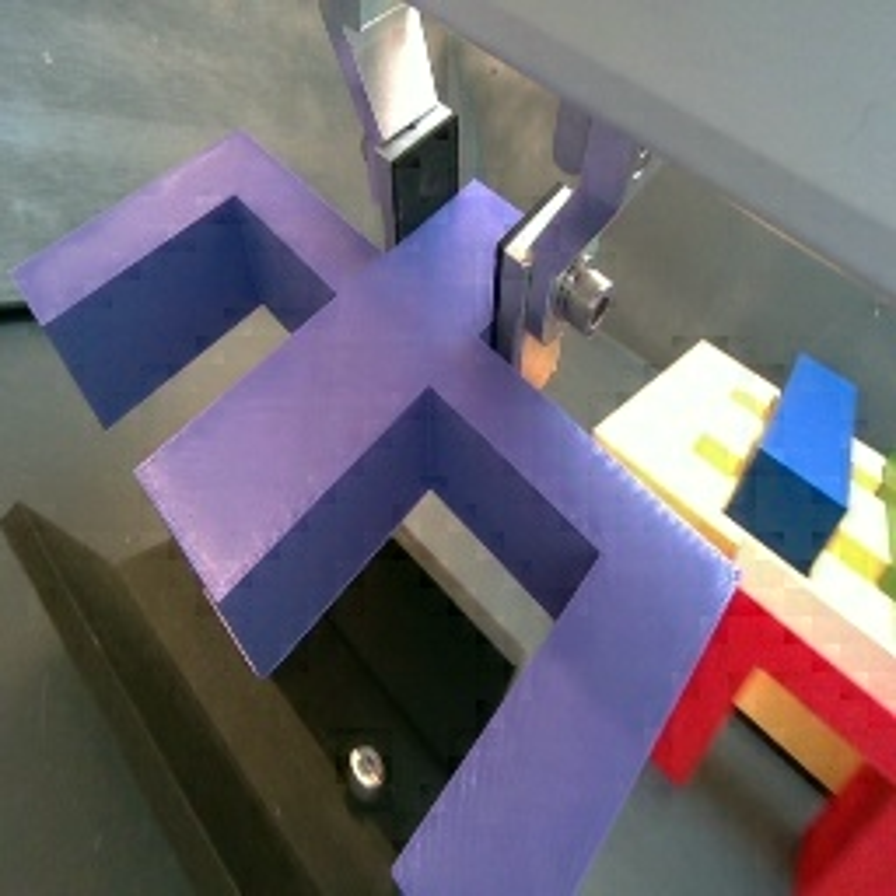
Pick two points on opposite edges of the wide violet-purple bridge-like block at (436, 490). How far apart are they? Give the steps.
Actual span ≈ 7.4 cm
Edges: (226, 619), (561, 415)
Apparent span = √((561 − 226)² + (619 − 415)²) = 392 px
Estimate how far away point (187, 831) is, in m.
0.110
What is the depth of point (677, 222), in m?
0.496
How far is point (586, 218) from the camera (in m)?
0.117
